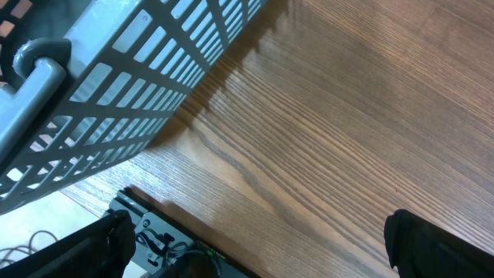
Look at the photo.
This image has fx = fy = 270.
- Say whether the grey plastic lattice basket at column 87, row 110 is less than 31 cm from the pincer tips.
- yes
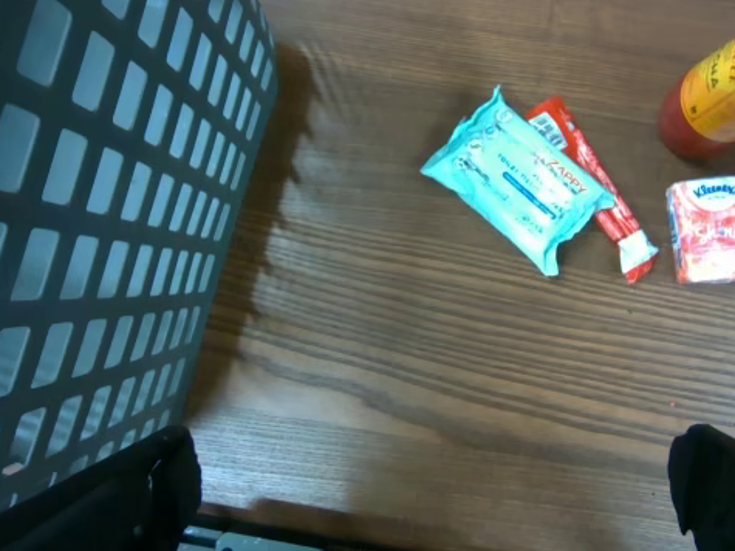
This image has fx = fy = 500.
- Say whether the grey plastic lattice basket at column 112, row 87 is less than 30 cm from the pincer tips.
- yes
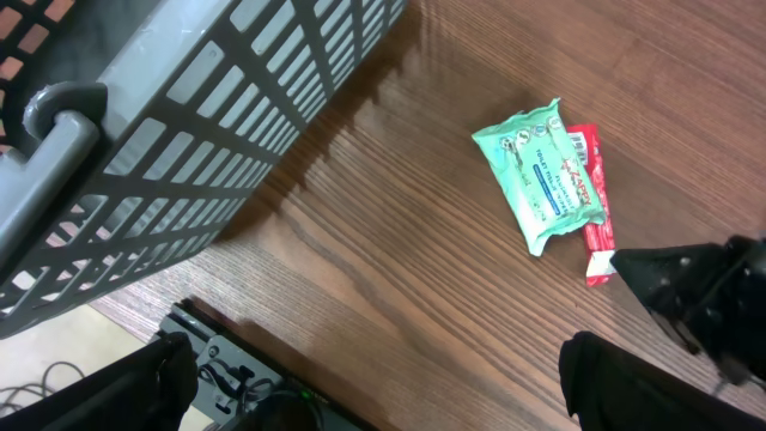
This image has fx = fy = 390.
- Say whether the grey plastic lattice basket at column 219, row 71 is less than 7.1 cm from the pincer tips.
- no
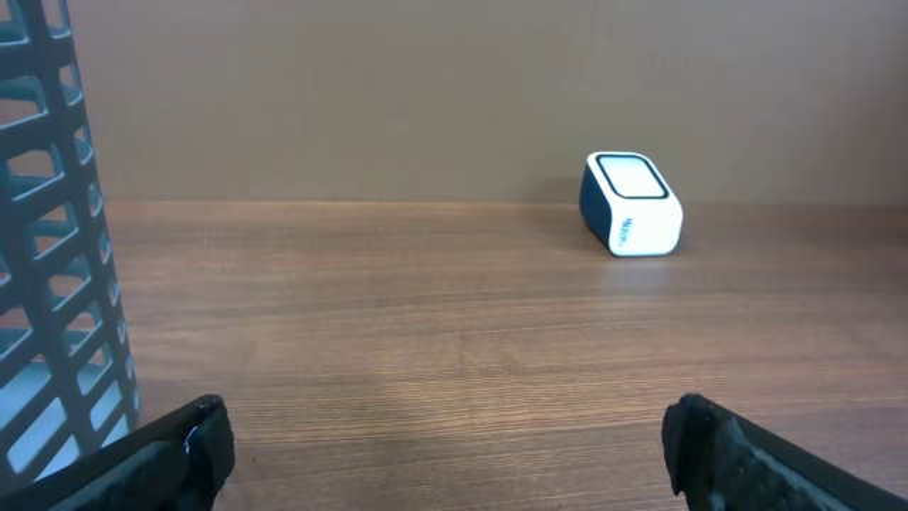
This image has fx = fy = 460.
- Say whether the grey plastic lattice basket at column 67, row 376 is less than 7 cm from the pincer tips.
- no
